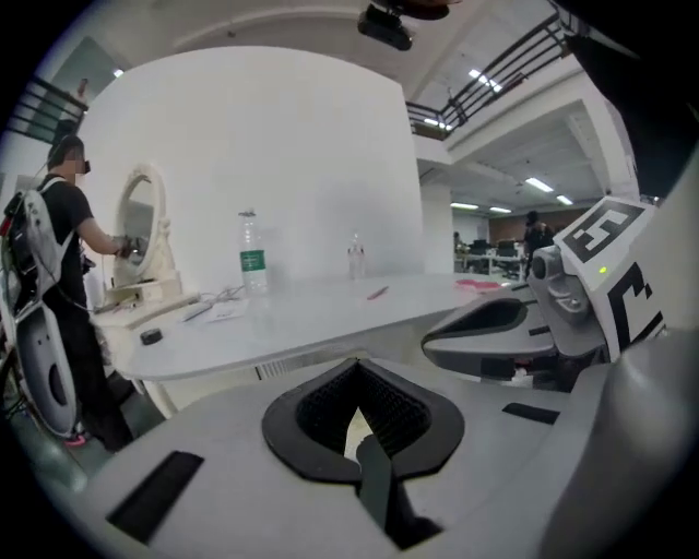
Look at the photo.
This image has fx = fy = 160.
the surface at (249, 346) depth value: 20.9 cm.
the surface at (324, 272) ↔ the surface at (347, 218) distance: 27.0 cm.
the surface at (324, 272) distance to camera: 74.3 cm.
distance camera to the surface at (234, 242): 65.1 cm.
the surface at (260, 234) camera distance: 67.2 cm.
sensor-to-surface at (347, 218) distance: 74.0 cm.
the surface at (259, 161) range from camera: 63.1 cm.
